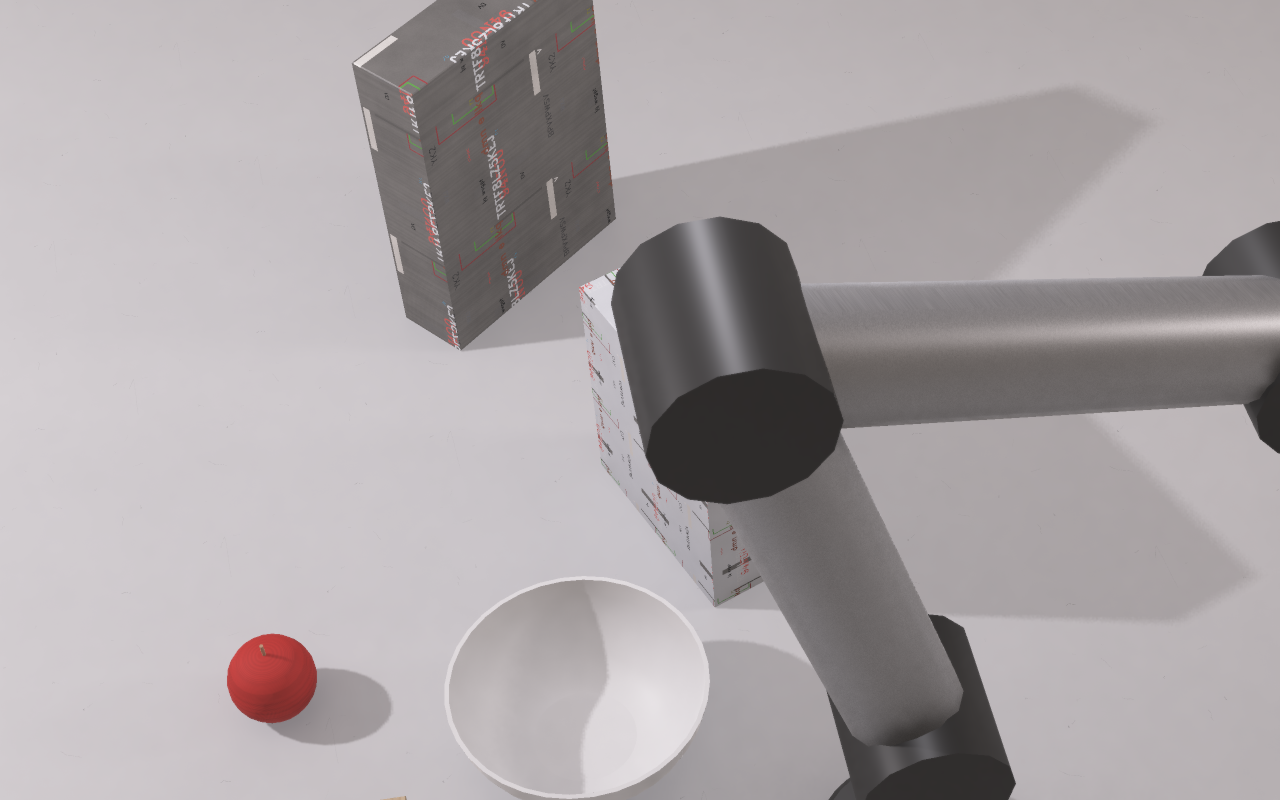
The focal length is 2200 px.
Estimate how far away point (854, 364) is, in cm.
101.0
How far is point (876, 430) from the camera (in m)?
1.63
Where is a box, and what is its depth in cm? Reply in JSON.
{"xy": [486, 153], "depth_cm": 162.1}
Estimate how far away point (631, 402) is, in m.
1.50
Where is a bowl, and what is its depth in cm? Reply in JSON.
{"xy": [577, 690], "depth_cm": 149.2}
